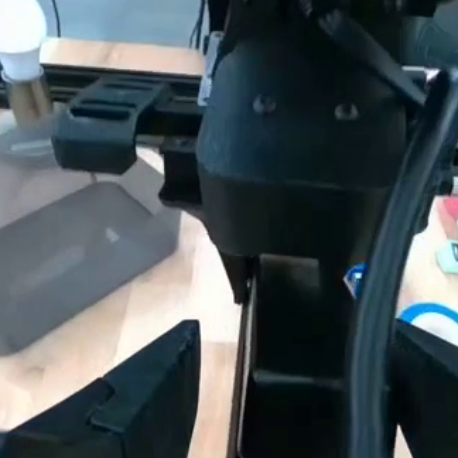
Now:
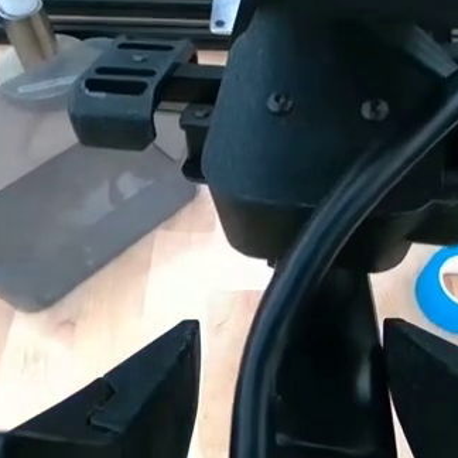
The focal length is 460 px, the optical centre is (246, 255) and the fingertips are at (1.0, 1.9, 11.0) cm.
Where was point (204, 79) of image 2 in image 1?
[182, 114]
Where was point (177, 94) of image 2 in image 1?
[157, 127]
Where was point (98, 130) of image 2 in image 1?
[80, 152]
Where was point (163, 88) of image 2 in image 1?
[145, 119]
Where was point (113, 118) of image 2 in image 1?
[97, 141]
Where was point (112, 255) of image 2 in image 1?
[87, 304]
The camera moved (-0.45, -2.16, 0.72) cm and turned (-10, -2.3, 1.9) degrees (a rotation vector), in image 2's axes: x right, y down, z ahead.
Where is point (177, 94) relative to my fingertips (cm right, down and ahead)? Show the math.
Same point in image 1: (157, 127)
Lens distortion: small
Without the rotation = (157, 127) rotated by (10, 2.3, -1.9) degrees = (165, 39)
Shift in y = 39 - 94 = -55 px
Pixels from centre = 39 - 255 = -216 px
Depth = (focal length * move down - pixels from centre * move ahead) / shift = (460 * (-2.16) - (-216) * 0.72) / (-55) = (-993.6 - (-155.52)) / (-55) = -838.08 / (-55) = 15.2 cm
Right of the camera = (x - centre x) * depth / focal length = (177 - 246) * 15.2 / 460 = -2.3 cm
Down from the camera = (y - centre y) * depth / focal length = (94 - 255) * 15.2 / 460 = -5.3 cm
Offset = (right, down, depth) - fingertips = (-2.3, -5.3, 15.2) - (1.0, 1.9, 11.0) = (-3.3, -7.2, 4.2) cm
Would closing now pinch that exact spot? no
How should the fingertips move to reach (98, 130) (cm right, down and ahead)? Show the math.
Same point in image 1: (80, 152)
Lens distortion: small
Without the rotation = (80, 152) rotated by (10, 2.3, -1.9) degrees = (87, 71)
Shift in y = 71 - 130 = -59 px
Pixels from centre = 71 - 255 = -184 px
Depth = (focal length * move down - pixels from centre * move ahead) / shift = (460 * (-2.16) - (-184) * 0.72) / (-59) = (-993.6 - (-132.48)) / (-59) = -861.12 / (-59) = 14.6 cm
Right of the camera = (x - centre x) * depth / focal length = (98 - 246) * 14.6 / 460 = -4.7 cm
Down from the camera = (y - centre y) * depth / focal length = (130 - 255) * 14.6 / 460 = -4.0 cm
Offset = (right, down, depth) - fingertips = (-4.7, -4.0, 14.6) - (1.0, 1.9, 11.0) = (-5.7, -5.9, 3.6) cm
Would closing now pinch that exact spot? no
